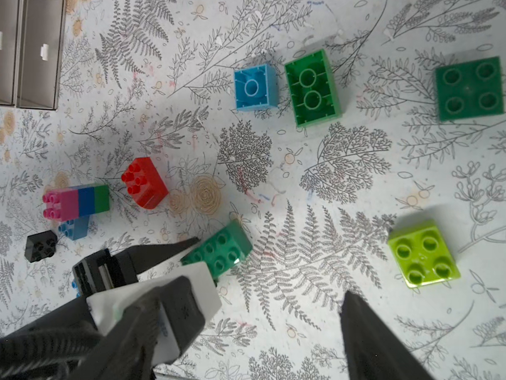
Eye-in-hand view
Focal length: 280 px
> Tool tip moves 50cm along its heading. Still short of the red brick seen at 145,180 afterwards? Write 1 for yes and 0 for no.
0
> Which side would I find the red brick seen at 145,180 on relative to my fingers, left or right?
Left, as far as I can tell.
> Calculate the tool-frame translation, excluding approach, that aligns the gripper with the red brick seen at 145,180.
Shift 11.4cm left and 7.5cm down.
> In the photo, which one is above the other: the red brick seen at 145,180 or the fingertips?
In the photo, the red brick seen at 145,180 is above the fingertips.
